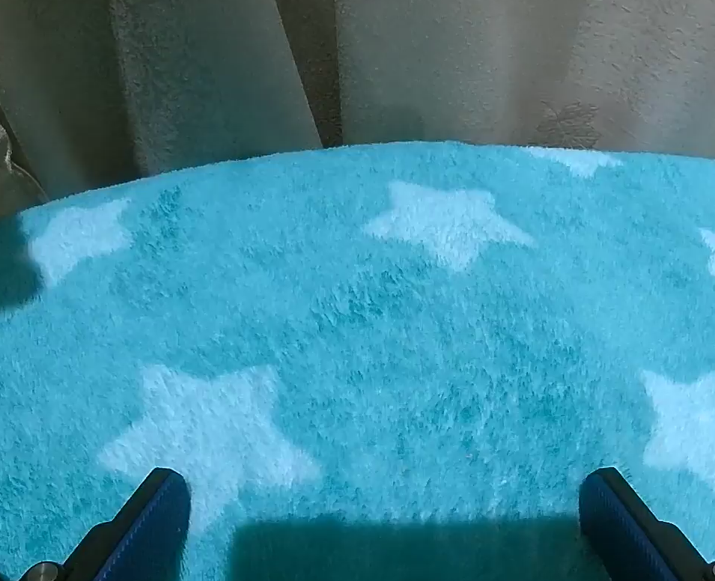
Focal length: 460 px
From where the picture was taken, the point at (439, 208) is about 18.5 cm away.
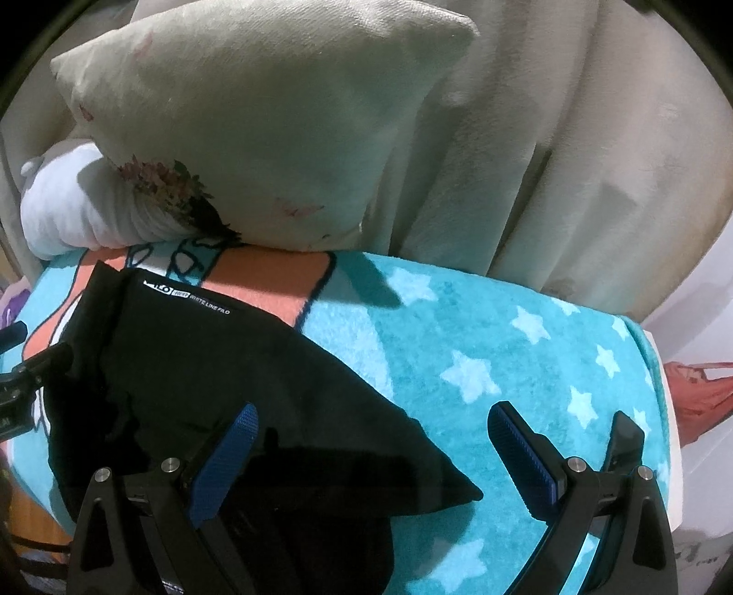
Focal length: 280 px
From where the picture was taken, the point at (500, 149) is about 22.9 cm away.
